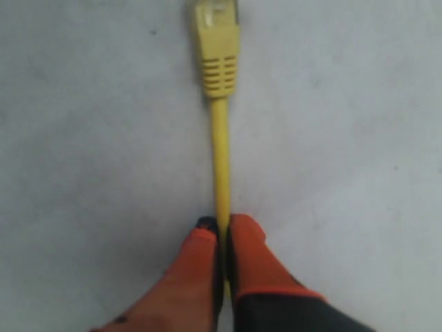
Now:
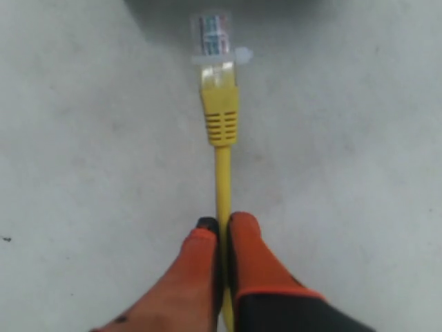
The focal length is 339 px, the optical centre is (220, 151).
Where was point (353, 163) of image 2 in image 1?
[326, 100]
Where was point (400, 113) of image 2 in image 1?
[392, 38]
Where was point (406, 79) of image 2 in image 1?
out of view
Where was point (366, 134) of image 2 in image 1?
[348, 62]
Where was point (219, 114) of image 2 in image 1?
moved
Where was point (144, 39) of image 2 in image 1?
out of view
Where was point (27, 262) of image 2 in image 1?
out of view
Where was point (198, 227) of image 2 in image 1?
on the gripper
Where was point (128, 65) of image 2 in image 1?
out of view
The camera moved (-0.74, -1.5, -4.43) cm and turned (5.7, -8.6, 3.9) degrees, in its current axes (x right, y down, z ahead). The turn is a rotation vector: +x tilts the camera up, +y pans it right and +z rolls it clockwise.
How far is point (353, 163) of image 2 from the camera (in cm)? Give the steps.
In image 1: (326, 100)
Lens distortion: small
Corrected for the turn = (326, 100) rotated by (-5.7, 8.6, -3.9) degrees = (381, 123)
Parallax in y = 123 - 163 = -40 px
Pixels from centre = 123 - 151 = -28 px
Depth = (focal length * move down - pixels from centre * move ahead) / parallax = (339 * (-1.5) - (-28) * (-4.43)) / (-40) = (-508.5 - 124.04) / (-40) = -632.54 / (-40) = 15.8 cm
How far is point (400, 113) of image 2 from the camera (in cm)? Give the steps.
In image 1: (392, 38)
Lens distortion: small
Corrected for the turn = (392, 38) rotated by (-5.7, 8.6, -3.9) degrees = (447, 52)
Parallax in y = 52 - 113 = -61 px
Pixels from centre = 52 - 151 = -99 px
Depth = (focal length * move down - pixels from centre * move ahead) / parallax = (339 * (-1.5) - (-99) * (-4.43)) / (-61) = (-508.5 - 438.57) / (-61) = -947.07 / (-61) = 15.5 cm
